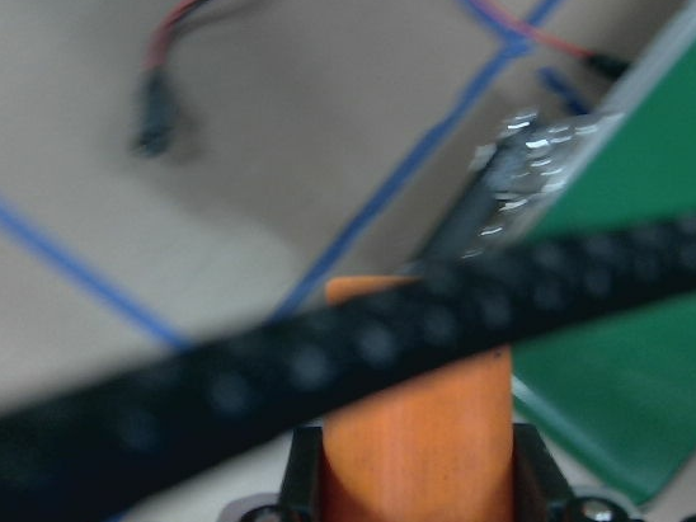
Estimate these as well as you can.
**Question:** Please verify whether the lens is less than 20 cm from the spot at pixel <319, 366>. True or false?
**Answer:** true

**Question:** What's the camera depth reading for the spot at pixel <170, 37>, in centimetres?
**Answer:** 29.8

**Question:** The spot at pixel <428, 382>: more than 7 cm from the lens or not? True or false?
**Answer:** true

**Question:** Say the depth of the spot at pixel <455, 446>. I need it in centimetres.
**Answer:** 13.3

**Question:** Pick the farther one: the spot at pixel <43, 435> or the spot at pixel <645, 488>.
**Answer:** spot at pixel <645, 488>

